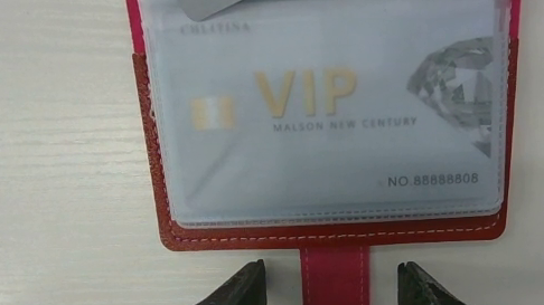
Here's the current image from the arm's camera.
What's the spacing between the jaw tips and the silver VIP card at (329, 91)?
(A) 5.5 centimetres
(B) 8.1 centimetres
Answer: (A)
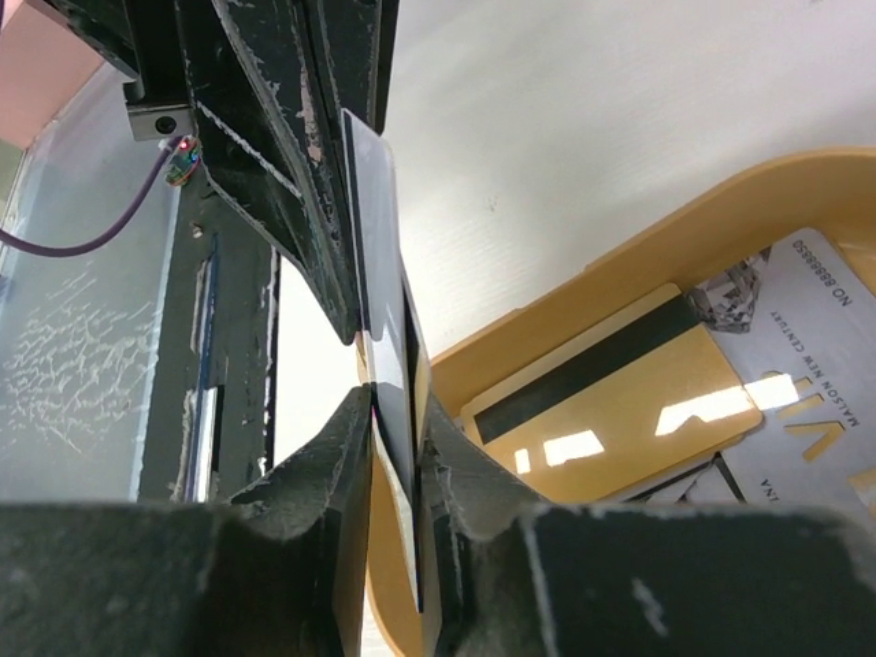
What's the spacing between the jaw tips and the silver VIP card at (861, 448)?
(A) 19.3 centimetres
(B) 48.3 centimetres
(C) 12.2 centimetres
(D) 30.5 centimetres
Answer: (C)
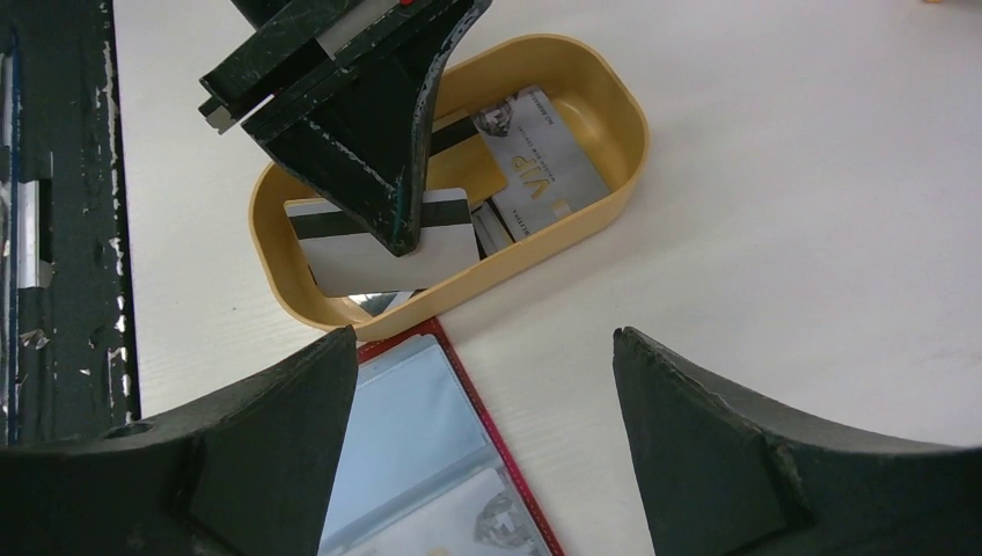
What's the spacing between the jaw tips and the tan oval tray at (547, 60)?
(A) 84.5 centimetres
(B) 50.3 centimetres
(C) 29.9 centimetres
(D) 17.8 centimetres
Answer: (D)
